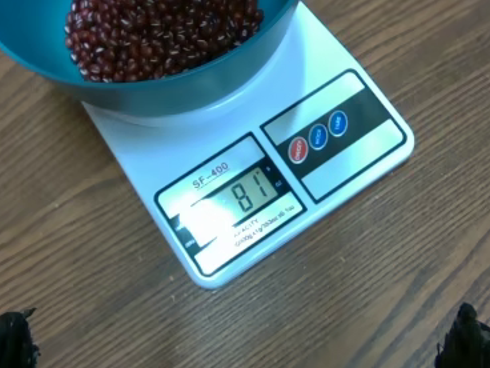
How far is the scale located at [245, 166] beyond where the jaws currently end, along the gripper axis?
Approximately 158 mm.
